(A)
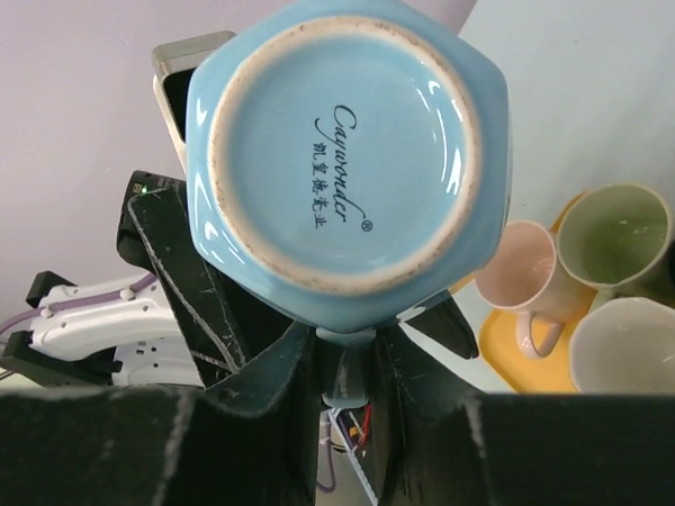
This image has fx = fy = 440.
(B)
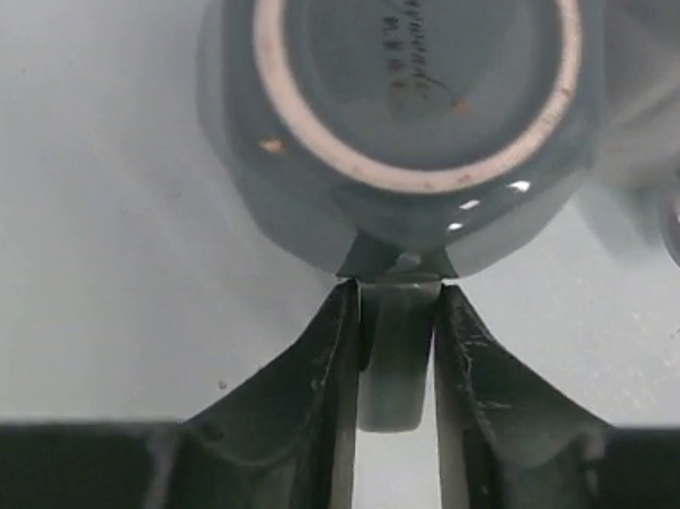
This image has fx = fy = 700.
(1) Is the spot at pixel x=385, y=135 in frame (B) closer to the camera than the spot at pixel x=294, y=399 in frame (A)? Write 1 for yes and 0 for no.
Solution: 0
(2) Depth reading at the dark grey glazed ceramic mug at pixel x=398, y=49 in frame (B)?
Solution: 0.097 m
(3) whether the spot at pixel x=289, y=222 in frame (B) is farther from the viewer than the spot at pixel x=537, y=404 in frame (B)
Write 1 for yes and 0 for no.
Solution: 1
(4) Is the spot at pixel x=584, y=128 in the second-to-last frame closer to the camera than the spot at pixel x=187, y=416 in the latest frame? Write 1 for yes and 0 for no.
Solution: 0
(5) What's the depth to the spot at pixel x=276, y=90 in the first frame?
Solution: 0.079 m
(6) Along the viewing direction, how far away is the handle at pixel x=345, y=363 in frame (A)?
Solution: 0.103 m
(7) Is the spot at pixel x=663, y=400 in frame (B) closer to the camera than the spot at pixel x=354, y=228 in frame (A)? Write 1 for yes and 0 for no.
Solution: 0
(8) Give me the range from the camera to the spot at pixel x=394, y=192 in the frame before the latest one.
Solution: 0.080 m
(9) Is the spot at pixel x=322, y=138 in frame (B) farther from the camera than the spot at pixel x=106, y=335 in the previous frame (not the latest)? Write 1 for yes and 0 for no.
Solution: 0
